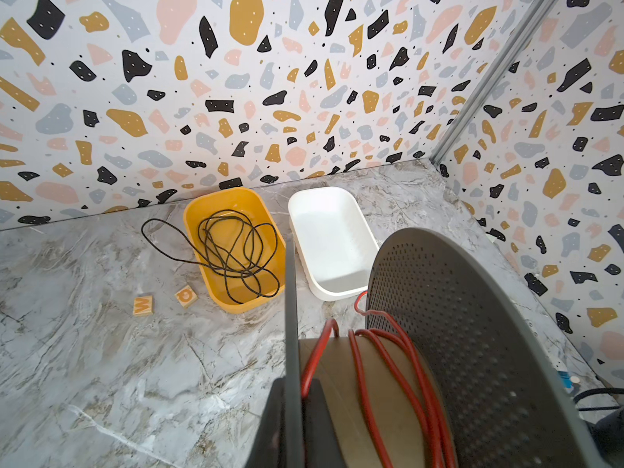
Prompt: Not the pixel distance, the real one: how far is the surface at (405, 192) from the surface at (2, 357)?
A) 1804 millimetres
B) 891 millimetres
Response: B) 891 millimetres

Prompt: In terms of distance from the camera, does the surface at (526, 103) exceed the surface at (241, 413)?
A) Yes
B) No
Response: A) Yes

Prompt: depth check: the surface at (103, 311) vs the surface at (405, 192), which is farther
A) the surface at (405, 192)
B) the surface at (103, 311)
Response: A) the surface at (405, 192)

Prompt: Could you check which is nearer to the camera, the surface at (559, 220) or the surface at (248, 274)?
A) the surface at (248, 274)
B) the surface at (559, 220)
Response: A) the surface at (248, 274)

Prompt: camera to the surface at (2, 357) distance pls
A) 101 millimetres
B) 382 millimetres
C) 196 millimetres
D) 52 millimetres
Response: B) 382 millimetres

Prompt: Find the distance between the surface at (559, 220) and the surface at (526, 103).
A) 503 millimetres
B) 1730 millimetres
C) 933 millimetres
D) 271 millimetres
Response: D) 271 millimetres

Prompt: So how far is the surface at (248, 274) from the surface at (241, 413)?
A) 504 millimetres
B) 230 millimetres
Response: B) 230 millimetres

